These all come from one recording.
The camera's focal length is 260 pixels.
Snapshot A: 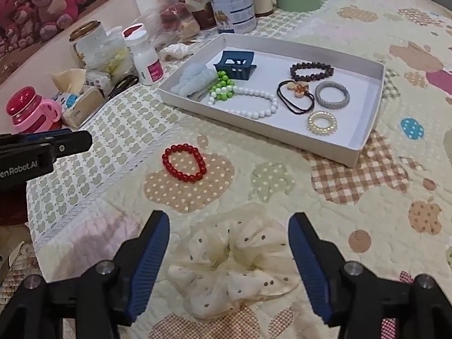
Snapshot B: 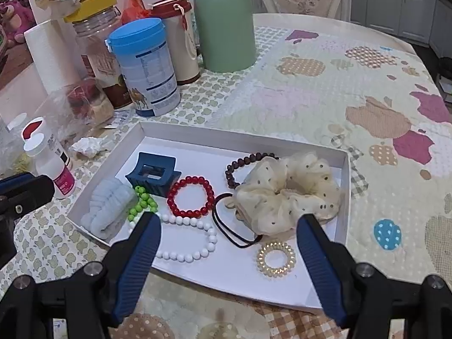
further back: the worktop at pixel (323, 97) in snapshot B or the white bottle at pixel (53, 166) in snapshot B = the worktop
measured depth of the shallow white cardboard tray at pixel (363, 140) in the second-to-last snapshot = 286 millimetres
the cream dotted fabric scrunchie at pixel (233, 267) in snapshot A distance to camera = 228 millimetres
